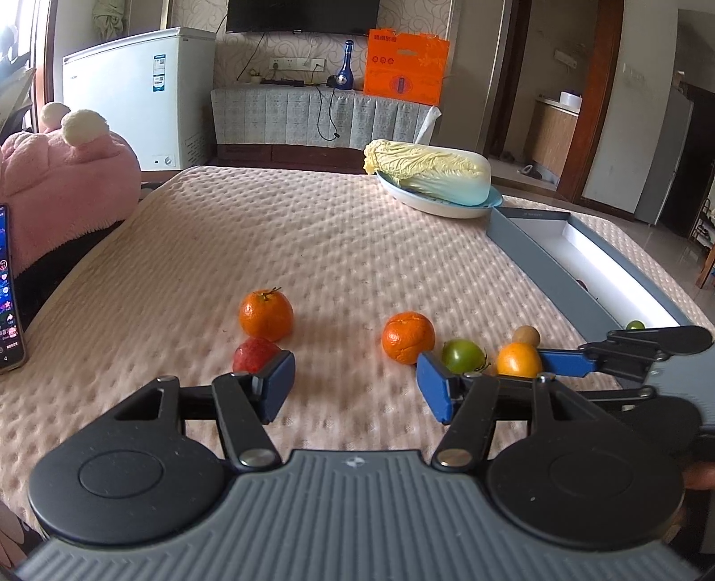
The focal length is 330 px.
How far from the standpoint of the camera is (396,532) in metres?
0.040

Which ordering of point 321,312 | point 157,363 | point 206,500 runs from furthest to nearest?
point 321,312
point 157,363
point 206,500

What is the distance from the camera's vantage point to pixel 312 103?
1.565 m

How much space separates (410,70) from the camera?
1.465 m

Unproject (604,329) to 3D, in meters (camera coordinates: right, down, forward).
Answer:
(0.237, 0.047, 0.251)

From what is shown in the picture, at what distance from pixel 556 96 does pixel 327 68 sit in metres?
2.710

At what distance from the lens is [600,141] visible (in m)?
2.005

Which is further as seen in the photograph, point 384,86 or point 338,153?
point 338,153

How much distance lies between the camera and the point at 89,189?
0.856 feet

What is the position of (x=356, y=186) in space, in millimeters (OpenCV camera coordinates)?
(0, -147, 514)

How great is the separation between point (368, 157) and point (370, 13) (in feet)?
5.734

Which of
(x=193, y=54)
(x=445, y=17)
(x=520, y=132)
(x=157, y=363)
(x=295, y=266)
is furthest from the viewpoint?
(x=520, y=132)

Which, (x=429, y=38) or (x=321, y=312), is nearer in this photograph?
(x=321, y=312)

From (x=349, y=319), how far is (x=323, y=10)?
206.0 cm

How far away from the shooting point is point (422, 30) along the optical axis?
1.645m

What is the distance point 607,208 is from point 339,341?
10.541 feet

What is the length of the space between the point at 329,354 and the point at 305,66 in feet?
6.902

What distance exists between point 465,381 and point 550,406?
34mm

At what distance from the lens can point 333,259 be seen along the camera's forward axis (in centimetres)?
34.0

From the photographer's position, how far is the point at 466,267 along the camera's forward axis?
363mm

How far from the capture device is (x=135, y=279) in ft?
0.888

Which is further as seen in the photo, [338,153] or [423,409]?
[338,153]

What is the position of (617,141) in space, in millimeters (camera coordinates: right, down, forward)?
(2200, -1172, 1983)
